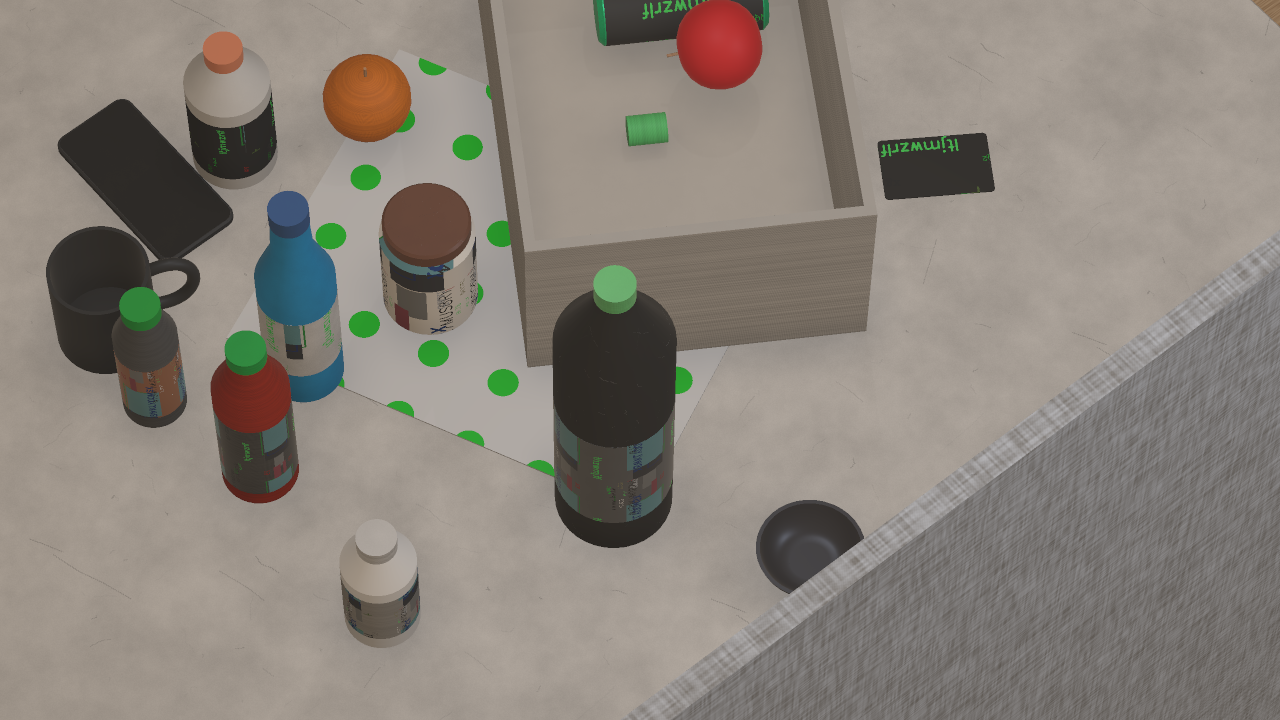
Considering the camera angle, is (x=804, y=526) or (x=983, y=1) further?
(x=983, y=1)

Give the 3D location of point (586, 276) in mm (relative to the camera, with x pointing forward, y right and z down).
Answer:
(3594, -39, -62)

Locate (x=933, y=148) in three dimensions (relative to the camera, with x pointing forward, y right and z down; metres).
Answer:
(3.802, 0.229, -0.165)

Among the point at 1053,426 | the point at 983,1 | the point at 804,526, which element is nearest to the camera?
the point at 1053,426

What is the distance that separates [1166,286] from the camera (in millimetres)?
3742

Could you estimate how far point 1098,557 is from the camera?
3.386m

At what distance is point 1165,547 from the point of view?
3.474 m

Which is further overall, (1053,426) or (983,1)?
(983,1)

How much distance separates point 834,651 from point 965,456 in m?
0.541

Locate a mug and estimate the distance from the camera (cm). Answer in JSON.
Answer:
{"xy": [98, 290], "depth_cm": 372.8}

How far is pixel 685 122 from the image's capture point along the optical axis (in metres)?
3.807

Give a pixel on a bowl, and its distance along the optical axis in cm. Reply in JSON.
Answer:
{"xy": [803, 541], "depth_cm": 362.6}

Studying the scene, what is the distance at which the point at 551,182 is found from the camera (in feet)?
12.399

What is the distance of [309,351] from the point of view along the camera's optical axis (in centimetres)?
361.9

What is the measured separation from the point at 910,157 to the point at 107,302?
63.2cm

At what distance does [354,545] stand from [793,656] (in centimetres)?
50.9

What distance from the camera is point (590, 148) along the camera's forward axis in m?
3.795

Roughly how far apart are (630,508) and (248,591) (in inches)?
11.45

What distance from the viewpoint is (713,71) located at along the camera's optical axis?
147.89 inches
